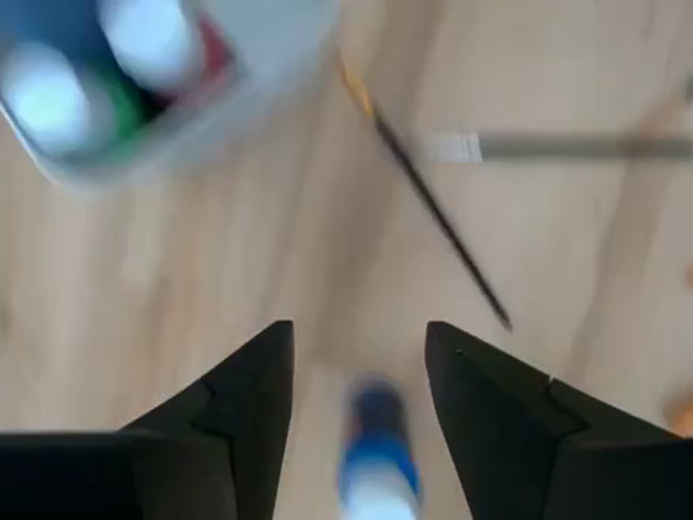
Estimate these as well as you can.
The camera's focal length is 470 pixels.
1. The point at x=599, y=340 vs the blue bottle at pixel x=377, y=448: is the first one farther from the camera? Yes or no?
yes
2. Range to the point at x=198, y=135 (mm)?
247 millimetres
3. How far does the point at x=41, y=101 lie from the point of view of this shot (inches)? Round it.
6 inches
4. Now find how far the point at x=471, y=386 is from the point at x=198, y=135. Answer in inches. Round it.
8 inches
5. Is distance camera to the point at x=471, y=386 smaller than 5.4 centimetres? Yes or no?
no
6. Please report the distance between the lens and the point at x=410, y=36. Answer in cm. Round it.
24 centimetres
